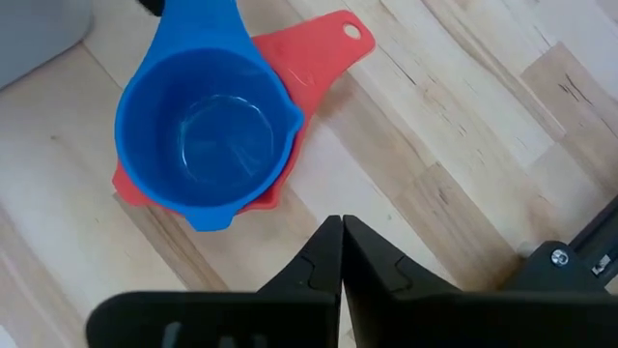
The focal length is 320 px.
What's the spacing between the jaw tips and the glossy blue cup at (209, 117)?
116mm
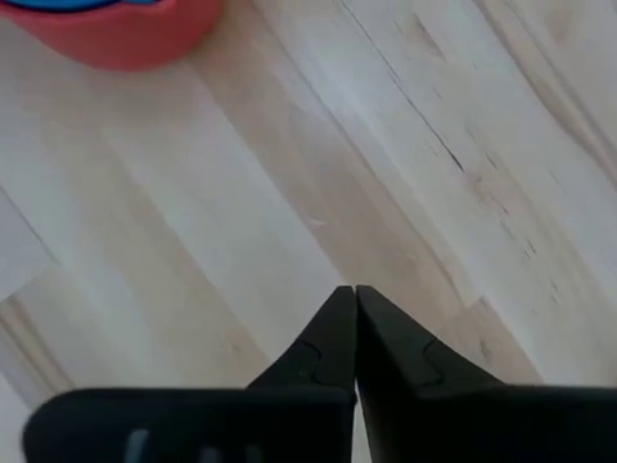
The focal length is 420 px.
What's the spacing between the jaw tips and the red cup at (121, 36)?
109mm
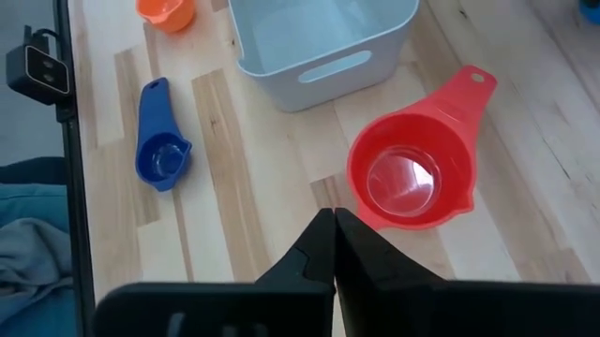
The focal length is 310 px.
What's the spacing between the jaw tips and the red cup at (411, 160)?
167mm
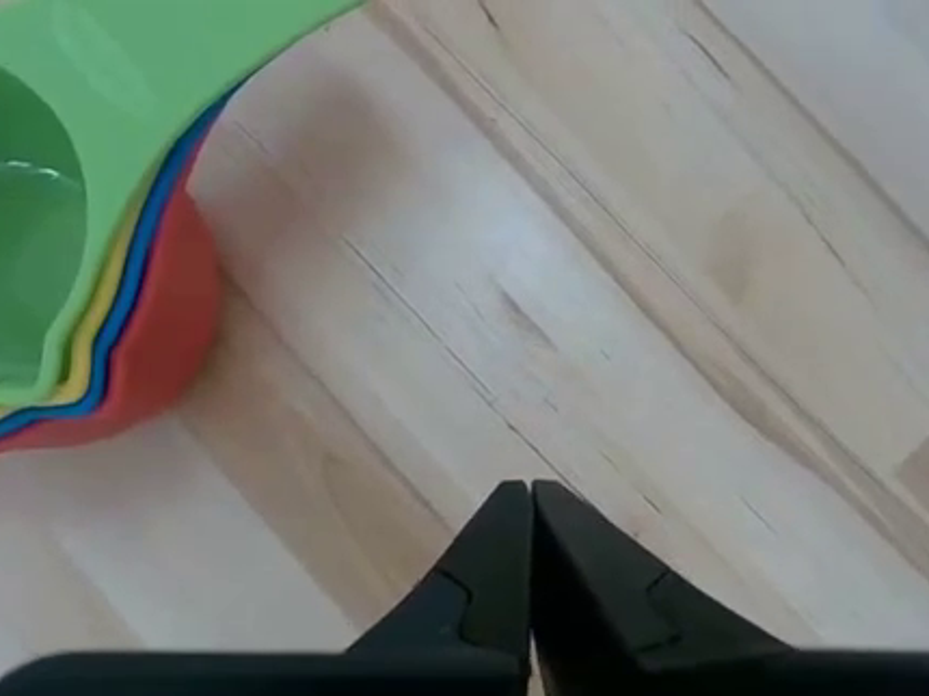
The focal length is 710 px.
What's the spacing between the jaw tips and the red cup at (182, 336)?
104mm
